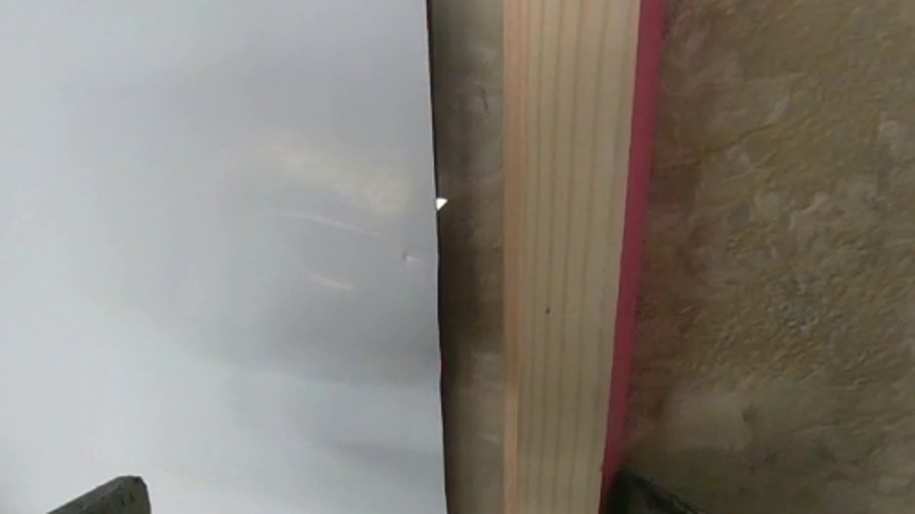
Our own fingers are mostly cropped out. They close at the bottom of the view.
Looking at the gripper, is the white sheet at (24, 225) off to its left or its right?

left

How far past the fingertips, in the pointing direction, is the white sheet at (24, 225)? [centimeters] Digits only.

6.7

